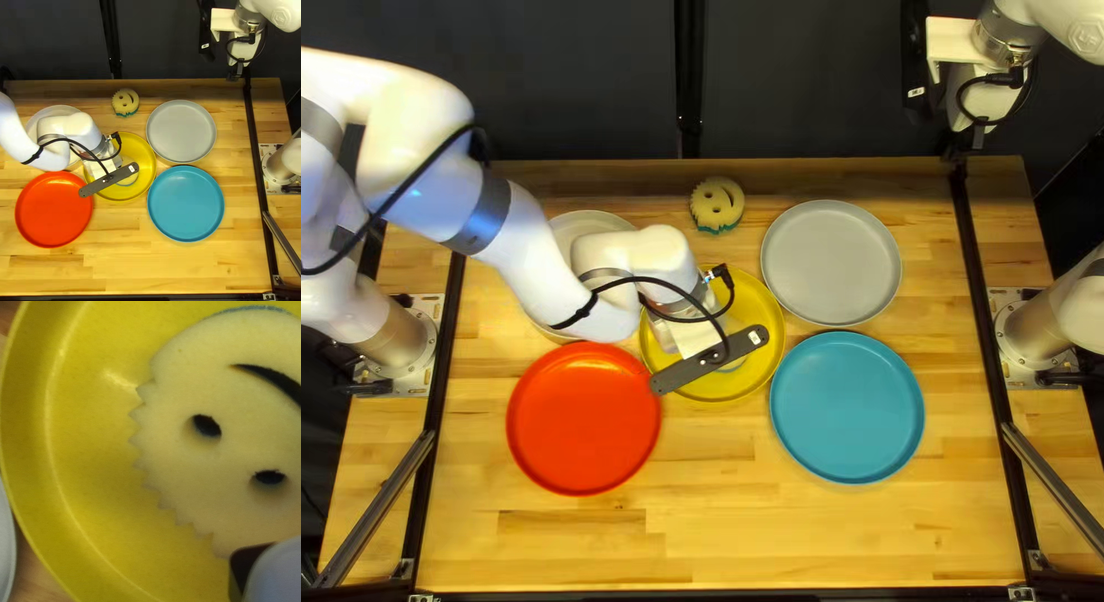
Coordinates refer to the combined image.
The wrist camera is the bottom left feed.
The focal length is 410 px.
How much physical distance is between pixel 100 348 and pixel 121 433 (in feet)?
0.144

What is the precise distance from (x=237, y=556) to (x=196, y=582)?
5.74 inches

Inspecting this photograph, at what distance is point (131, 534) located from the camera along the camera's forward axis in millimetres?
236

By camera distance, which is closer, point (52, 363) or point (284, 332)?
point (284, 332)

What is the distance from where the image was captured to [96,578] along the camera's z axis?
24.3cm

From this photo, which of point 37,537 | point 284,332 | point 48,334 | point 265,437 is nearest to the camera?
point 284,332

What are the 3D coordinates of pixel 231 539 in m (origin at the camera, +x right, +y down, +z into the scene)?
(0.037, 0.040, 0.185)

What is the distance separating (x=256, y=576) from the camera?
2.94 inches

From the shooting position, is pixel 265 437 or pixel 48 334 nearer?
pixel 265 437

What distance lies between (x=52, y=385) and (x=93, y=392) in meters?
0.021

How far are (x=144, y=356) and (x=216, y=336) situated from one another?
0.198 ft

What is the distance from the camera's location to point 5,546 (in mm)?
259

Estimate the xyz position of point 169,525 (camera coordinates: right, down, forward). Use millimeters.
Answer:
(11, 42, 228)

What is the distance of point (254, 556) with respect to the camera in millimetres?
98

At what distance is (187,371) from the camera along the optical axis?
0.503 ft

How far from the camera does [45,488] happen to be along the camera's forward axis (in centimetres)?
23.1

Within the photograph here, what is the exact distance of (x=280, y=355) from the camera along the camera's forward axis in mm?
139
